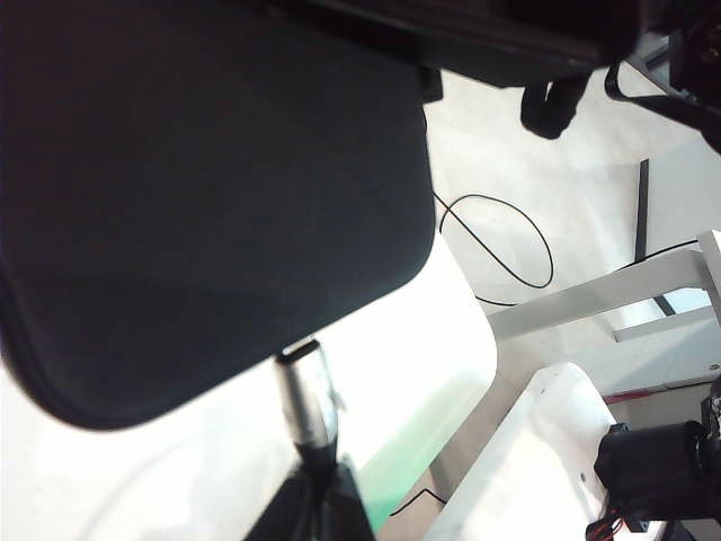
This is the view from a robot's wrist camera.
* **nearest pick (the point at [388, 406], the point at [141, 150]):** point at [141, 150]
* **the point at [678, 273] minus the point at [52, 231] depth (inches):** 26.0
* **Euclidean distance the point at [52, 231] to the point at [199, 461] (inches):** 8.9
* **the point at [607, 134] depth value (inches):** 123.7
* **point-to-point distance the point at [388, 406]–the point at [607, 134] (inches):** 128.7
* **the point at [199, 461] vs the point at [264, 329] closest:** point at [264, 329]
* **the point at [264, 329] / the point at [141, 150] distance (inches):** 1.2
